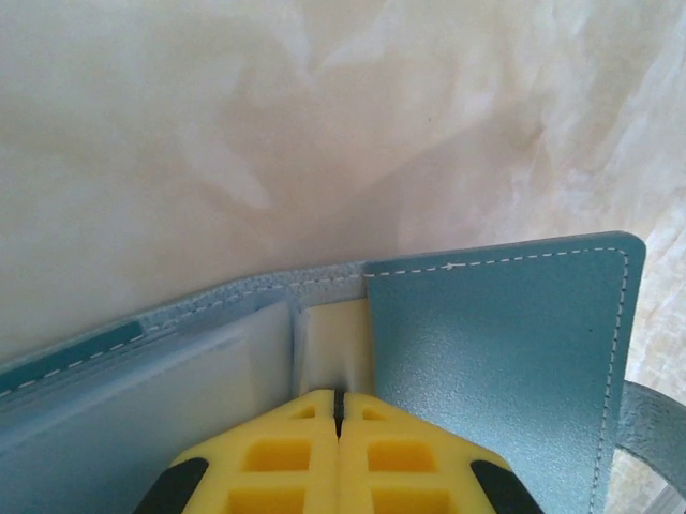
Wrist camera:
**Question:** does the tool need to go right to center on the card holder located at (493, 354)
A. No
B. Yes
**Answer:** B

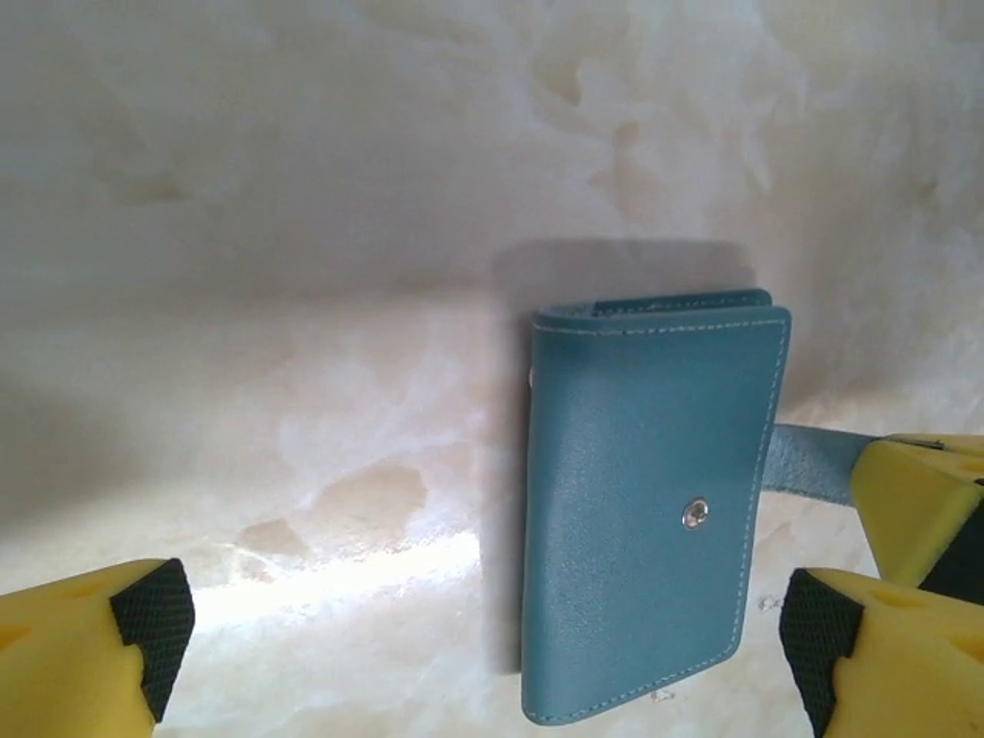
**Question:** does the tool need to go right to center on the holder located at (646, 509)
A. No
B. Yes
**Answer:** B

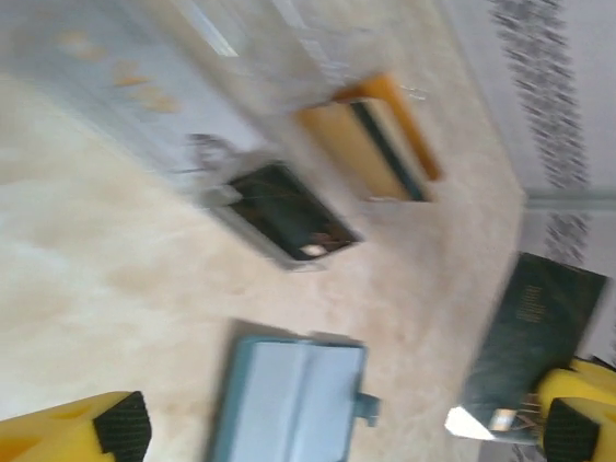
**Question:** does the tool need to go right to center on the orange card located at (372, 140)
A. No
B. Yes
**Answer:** B

